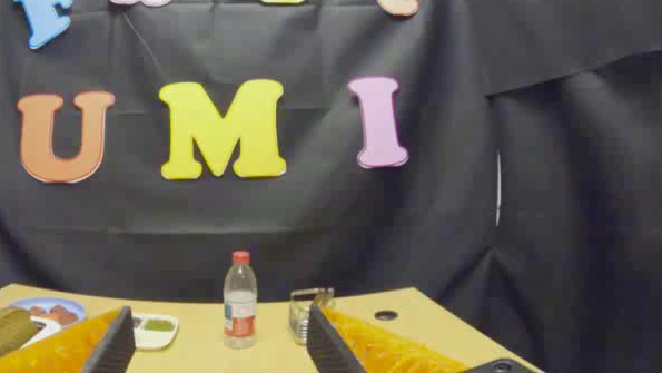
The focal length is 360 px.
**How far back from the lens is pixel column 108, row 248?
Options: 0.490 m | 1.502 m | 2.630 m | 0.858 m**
0.858 m

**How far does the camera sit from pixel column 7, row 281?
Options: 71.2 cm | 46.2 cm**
71.2 cm

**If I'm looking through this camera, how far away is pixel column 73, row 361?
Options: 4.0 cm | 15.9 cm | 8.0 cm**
8.0 cm

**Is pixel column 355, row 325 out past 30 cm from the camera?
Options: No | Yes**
No

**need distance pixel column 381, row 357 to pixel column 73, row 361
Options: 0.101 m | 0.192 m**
0.101 m

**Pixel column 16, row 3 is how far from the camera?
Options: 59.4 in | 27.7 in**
27.7 in

